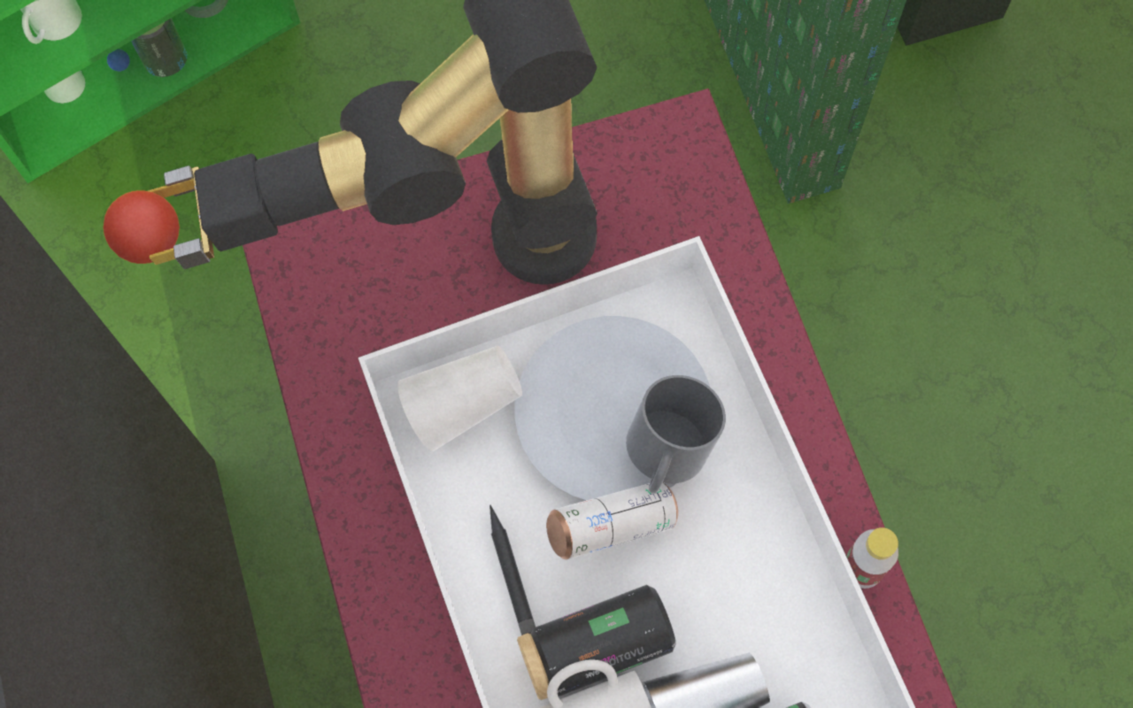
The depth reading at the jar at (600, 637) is 1.51m.
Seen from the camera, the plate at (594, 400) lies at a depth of 1.67m.
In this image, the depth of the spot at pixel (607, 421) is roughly 1.66m.
